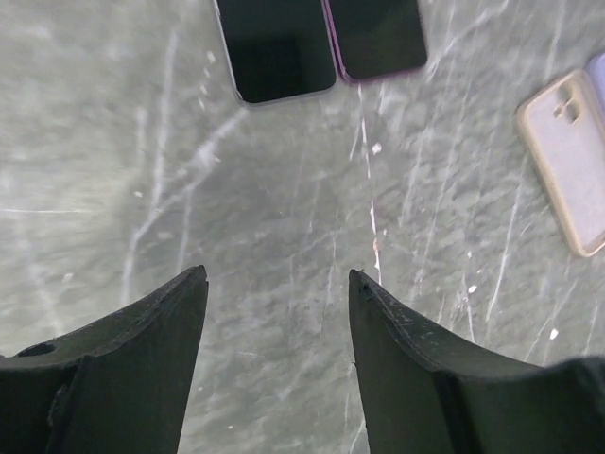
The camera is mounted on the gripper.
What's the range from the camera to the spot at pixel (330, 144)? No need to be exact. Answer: 282 mm.
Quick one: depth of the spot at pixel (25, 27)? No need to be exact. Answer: 216 mm.
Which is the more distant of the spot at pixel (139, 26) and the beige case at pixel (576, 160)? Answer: The beige case at pixel (576, 160).
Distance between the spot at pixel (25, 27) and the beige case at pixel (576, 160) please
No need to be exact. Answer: 418 mm.
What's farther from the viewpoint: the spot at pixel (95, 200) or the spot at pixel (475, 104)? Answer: The spot at pixel (475, 104).
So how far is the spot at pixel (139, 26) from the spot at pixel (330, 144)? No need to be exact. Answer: 138 mm.
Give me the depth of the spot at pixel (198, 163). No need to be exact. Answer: 253 mm.
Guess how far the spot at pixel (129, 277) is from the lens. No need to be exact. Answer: 244 mm.
